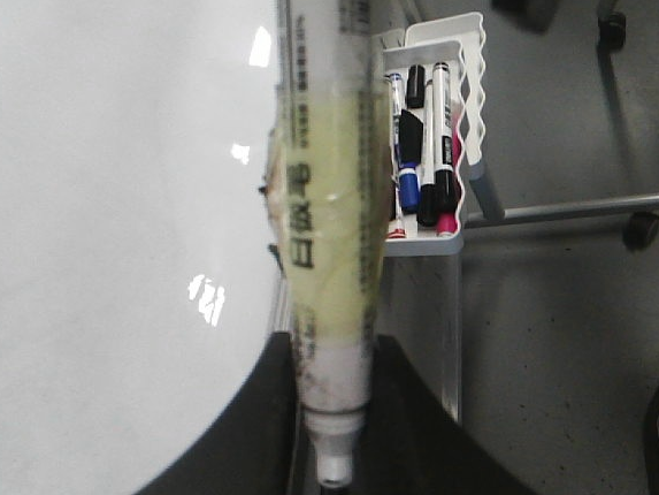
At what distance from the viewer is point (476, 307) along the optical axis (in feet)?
3.835

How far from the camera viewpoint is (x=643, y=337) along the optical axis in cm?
101.6

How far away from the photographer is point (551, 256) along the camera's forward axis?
3.777 feet

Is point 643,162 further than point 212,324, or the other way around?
point 643,162

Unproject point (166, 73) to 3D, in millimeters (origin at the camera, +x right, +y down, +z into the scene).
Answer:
(-79, -84, 270)

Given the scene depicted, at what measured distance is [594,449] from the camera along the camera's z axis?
972 mm

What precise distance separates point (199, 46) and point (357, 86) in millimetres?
235

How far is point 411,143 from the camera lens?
1.561 ft

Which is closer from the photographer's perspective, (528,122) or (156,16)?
(156,16)

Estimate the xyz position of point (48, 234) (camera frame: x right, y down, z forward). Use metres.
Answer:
(-0.109, -0.005, 0.223)

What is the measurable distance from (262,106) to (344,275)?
224mm

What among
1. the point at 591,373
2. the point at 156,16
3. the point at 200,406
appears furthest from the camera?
the point at 591,373

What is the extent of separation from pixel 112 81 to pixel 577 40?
1.355 meters

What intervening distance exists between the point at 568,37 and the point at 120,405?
1.436 meters

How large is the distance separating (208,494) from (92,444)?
0.164 metres

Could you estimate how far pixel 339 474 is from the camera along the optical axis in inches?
3.86

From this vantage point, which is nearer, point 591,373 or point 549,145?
point 591,373

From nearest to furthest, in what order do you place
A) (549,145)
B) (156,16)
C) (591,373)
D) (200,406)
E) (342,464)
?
(342,464), (200,406), (156,16), (591,373), (549,145)

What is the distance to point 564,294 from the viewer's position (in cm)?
110.8

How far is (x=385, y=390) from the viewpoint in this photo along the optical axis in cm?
9.1

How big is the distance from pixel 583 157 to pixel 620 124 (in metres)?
0.105

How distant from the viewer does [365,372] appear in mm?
95

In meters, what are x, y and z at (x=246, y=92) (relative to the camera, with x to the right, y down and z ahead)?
(-0.043, -0.080, 0.289)
